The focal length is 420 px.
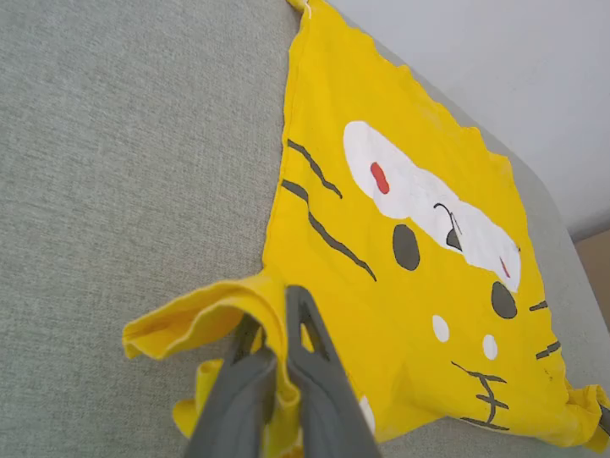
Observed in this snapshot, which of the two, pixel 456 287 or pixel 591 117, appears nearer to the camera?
pixel 456 287

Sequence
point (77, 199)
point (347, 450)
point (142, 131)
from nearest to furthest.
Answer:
point (347, 450)
point (77, 199)
point (142, 131)

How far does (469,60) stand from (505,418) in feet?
1.91

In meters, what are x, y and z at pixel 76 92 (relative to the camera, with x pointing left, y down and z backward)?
(0.103, -0.061, -0.185)

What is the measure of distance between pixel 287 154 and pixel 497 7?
1.735 feet

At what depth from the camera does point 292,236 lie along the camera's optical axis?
8.77 inches

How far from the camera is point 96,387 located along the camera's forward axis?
0.16 m

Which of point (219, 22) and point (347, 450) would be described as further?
point (219, 22)

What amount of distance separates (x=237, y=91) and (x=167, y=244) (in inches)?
4.41

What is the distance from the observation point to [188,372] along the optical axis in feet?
0.59

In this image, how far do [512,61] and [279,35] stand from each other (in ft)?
1.71

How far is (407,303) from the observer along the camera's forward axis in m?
0.27

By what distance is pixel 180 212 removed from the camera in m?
0.20

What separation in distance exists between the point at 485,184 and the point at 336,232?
24.3cm

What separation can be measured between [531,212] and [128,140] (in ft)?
1.50

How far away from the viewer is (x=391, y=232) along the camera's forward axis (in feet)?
0.94

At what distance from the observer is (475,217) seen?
378 mm

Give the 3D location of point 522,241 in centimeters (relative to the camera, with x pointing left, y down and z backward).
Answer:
(-21.8, 1.3, -42.7)

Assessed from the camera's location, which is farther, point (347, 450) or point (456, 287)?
point (456, 287)

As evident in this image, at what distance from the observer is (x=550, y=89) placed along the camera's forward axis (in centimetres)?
72.8

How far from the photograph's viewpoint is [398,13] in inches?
23.90

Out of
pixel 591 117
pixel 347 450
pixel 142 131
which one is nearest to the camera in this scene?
pixel 347 450

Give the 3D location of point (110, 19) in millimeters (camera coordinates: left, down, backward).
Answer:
(101, -109, -215)
